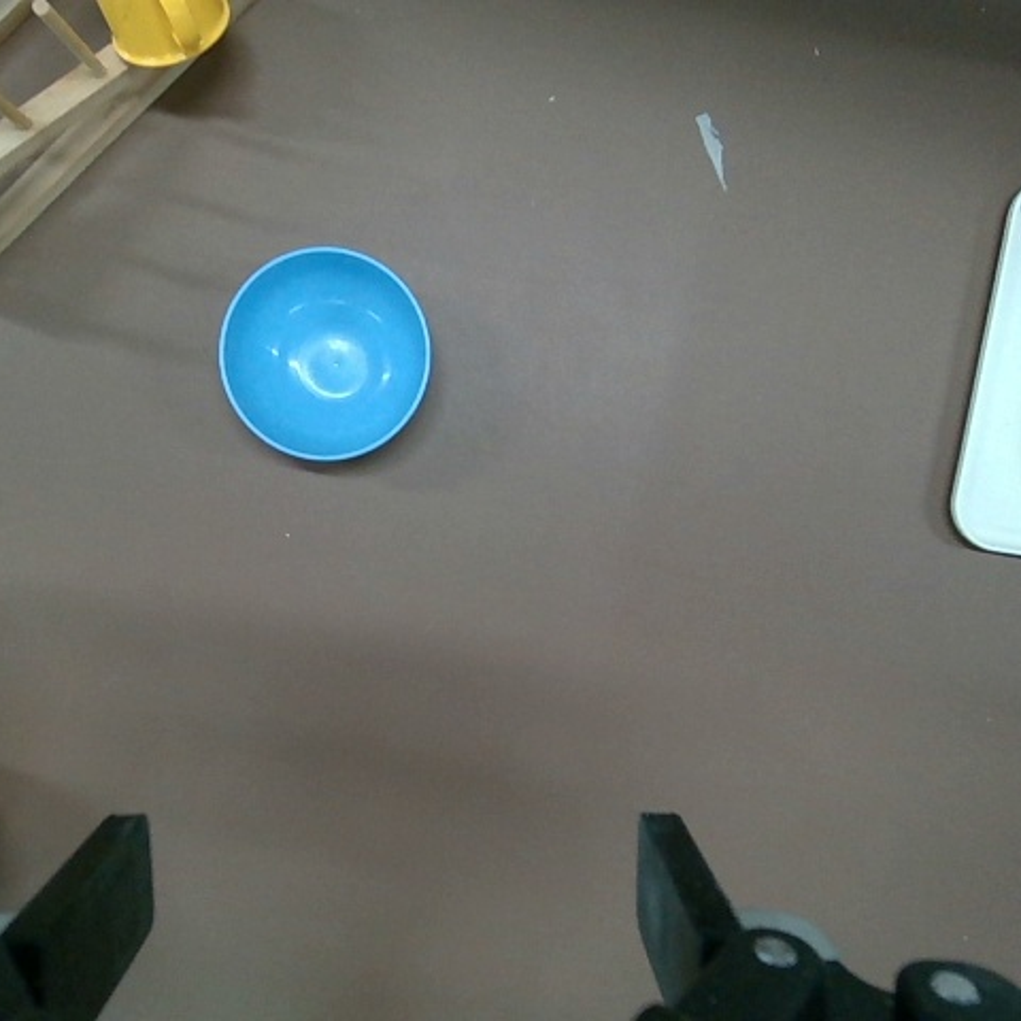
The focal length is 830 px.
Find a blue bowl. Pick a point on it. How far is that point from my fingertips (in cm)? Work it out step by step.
Where the fingertips would meet: pixel (397, 831), depth ≈ 16.4 cm
Blue bowl: pixel (326, 356), depth ≈ 55.9 cm
Forward = object depth - fingertip depth = 55.9 - 16.4 = 39.5 cm
Right of the fingertips ≈ -7.3 cm
Down from the fingertips ≈ -17.3 cm
Total distance = √(forward² + right² + down²) = √(39.5² + (-7.3)² + (-17.3)²) = 43.7 cm
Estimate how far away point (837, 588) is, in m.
0.58
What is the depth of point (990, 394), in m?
0.57
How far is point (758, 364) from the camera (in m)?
0.57
